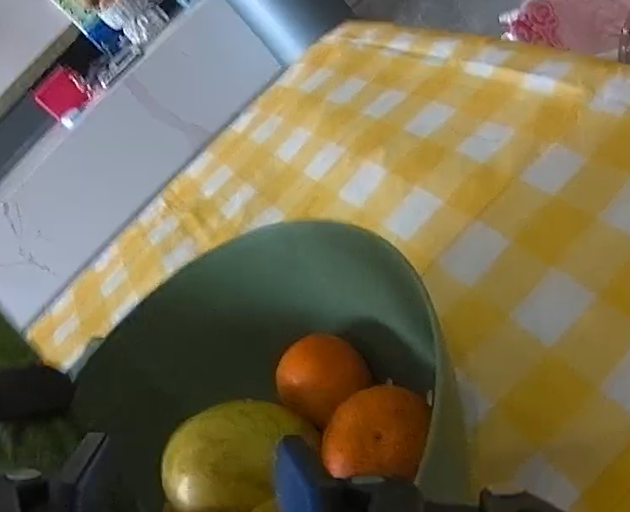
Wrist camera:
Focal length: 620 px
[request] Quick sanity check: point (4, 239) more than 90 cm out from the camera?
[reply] Yes.
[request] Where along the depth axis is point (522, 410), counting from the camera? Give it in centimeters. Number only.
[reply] 22.8
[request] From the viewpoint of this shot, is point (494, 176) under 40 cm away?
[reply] Yes.
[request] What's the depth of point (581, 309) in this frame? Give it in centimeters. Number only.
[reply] 24.1
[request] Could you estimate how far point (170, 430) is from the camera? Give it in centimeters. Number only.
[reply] 29.4
